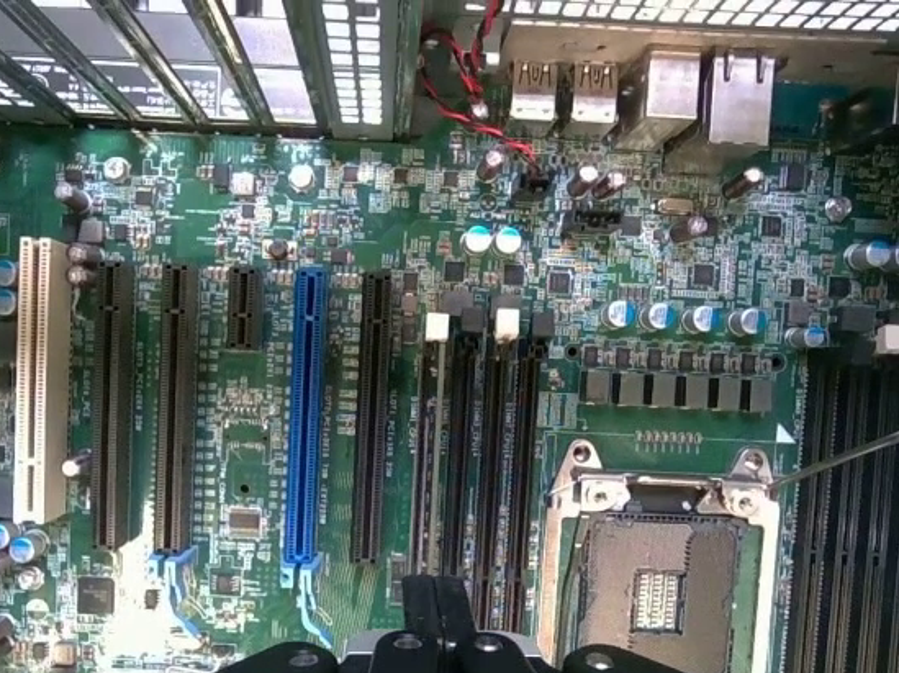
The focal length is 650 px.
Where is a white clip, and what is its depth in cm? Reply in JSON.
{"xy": [433, 325], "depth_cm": 18.8}
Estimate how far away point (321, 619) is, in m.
0.209
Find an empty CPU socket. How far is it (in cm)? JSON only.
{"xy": [657, 573], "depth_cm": 20.6}
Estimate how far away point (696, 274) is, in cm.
20.3
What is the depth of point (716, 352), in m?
0.204
